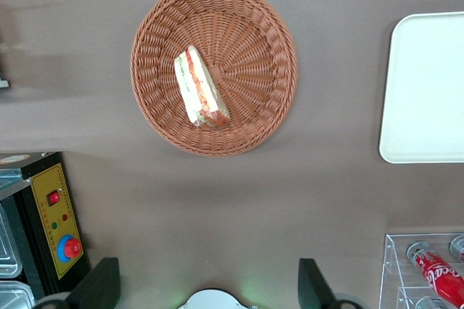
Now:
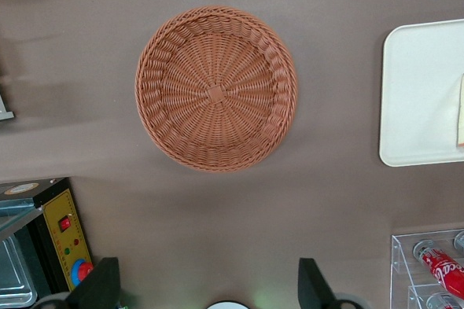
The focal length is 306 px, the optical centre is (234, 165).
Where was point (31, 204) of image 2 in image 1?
[19, 175]
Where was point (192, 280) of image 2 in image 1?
[179, 265]
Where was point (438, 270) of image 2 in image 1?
[430, 272]
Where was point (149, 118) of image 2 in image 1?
[144, 95]
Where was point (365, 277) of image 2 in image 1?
[355, 275]
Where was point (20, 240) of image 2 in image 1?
[7, 211]
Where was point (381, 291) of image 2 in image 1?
[371, 290]
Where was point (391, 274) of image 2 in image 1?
[382, 274]
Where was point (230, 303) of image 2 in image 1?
[216, 290]
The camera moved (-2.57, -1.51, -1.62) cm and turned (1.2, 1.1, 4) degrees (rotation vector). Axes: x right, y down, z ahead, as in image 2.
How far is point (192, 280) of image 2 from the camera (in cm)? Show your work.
In image 1: (179, 265)
Lens distortion: small
Without the rotation = (179, 265) rotated by (-1.2, -1.1, -4) degrees = (180, 276)
Shift in x = 180 - 192 = -12 px
Pixels from centre = 180 - 234 = -54 px
Depth = (focal length × move right - pixels from centre × move ahead) / shift = (306 × (-2.57) - (-54) × (-1.62)) / (-12) = (-786.42 - 87.48) / (-12) = -873.9 / (-12) = 72.8 cm
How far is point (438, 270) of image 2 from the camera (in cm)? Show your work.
In image 1: (430, 272)
Lens distortion: small
Without the rotation = (430, 272) rotated by (-1.2, -1.1, -4) degrees = (430, 264)
Shift in x = 430 - 438 = -8 px, too small to triangulate
Depth ≈ 60.0 cm
